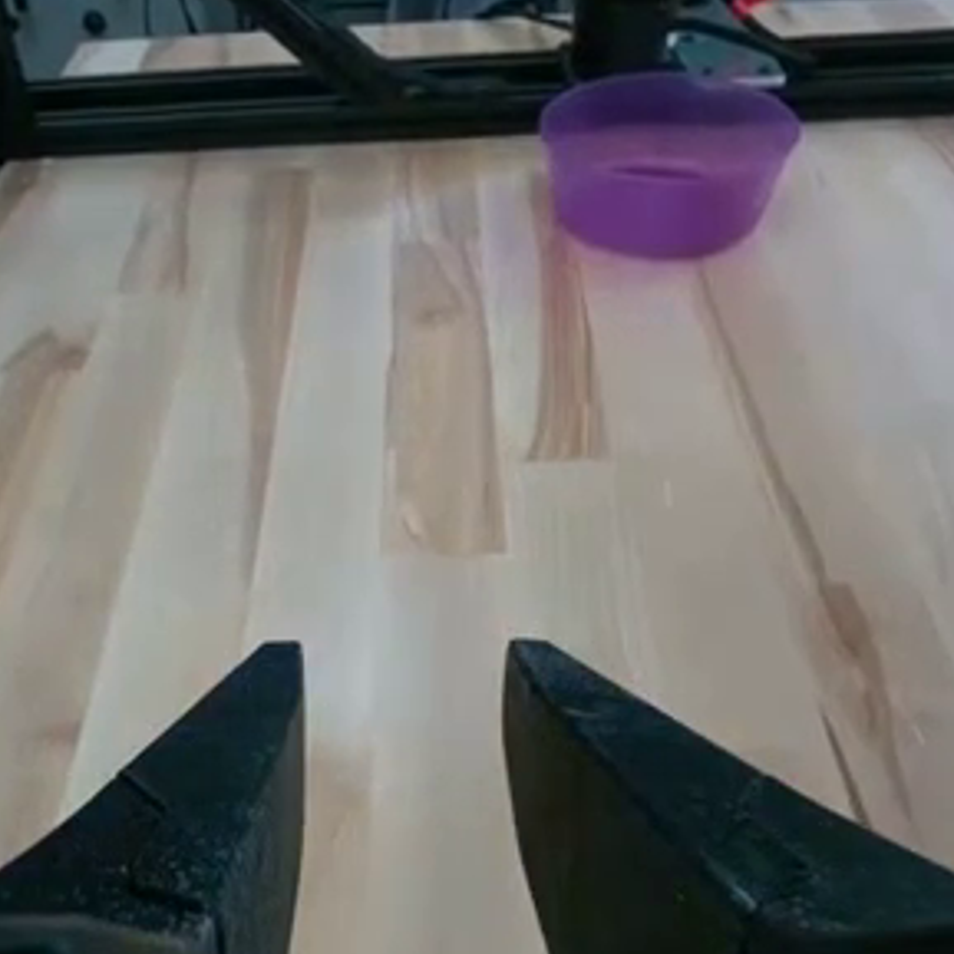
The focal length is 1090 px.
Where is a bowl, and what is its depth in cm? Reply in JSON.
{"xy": [671, 143], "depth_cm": 54.6}
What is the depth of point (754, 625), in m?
0.337
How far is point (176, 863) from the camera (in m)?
0.064
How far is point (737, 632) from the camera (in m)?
0.336
